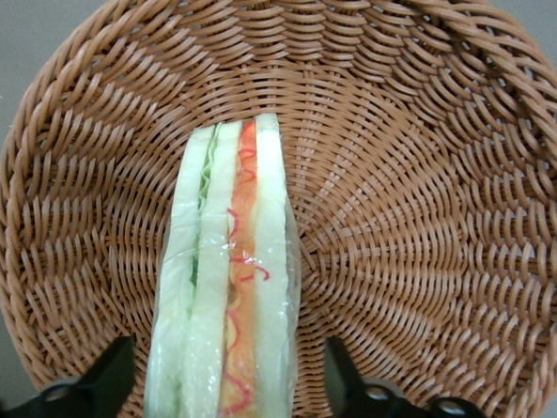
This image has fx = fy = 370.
From the camera's view, which side of the sandwich at [228, 311] faces away from the basket weave at [408, 215], right or left, so a sideways reach there won't hit the basket weave at [408, 215]?
A: left
B: right
=> A
To touch the sandwich at [228, 311], would the camera have to travel farther than the basket weave at [408, 215] is from it?
A: yes
B: no
=> B
Which word wrongly describes where the sandwich at [228, 311] is relative to the basket weave at [408, 215], left or right?
A: left
B: right
=> B
If the photo were a map with north at the top, would the basket weave at [408, 215] be north of the sandwich at [228, 311]?
A: no
B: yes
=> B
Were both items moved onto the same ray from the camera without changing their distances, which would be the occluder, the basket weave at [408, 215] or the sandwich at [228, 311]?
A: the basket weave
B: the sandwich
=> B
